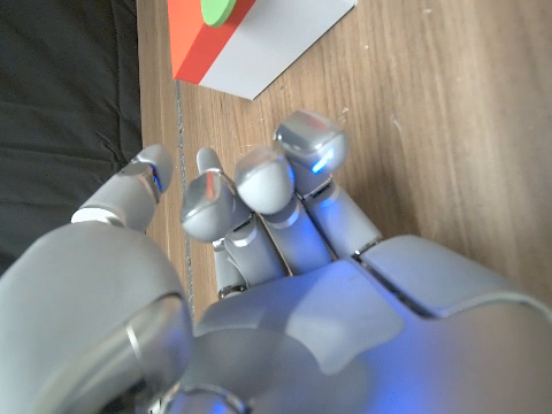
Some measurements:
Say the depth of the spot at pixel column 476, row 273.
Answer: Approx. 68 mm.
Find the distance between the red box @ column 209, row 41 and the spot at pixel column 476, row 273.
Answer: Approx. 183 mm.
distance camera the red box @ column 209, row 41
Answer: Approx. 173 mm.
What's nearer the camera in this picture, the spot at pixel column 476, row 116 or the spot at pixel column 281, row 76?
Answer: The spot at pixel column 476, row 116.
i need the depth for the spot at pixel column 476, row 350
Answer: Approx. 54 mm.
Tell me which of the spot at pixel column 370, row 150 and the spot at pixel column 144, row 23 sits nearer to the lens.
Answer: The spot at pixel column 370, row 150.
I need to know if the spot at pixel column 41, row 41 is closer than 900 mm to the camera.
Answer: Yes.
